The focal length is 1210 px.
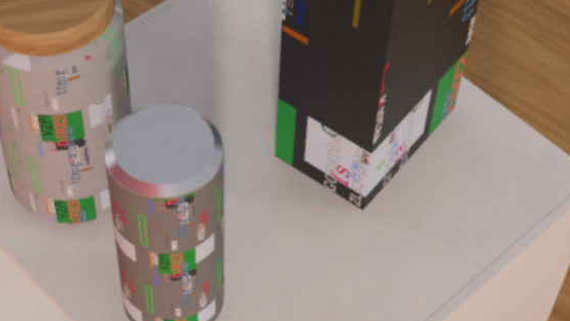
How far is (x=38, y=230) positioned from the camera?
26.36 inches

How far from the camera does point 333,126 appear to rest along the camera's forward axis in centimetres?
65.0

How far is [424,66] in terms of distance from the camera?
25.29 inches

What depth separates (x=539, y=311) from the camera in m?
0.797

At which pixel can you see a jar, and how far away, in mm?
[54, 74], 570 mm

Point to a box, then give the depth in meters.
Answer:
[378,28], 0.575 meters

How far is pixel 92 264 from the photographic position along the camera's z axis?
657 mm

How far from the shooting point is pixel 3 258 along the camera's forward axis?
2.694 feet

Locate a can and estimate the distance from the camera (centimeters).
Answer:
(168,219), 54.0 centimeters

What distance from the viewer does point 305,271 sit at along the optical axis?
66.0 centimetres

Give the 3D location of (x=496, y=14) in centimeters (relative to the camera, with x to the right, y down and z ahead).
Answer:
(20.2, -13.9, 115.8)

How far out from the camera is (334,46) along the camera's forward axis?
0.605 meters

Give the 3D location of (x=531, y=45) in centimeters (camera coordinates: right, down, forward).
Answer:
(23.0, -10.7, 113.5)

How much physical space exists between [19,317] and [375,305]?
0.338 metres
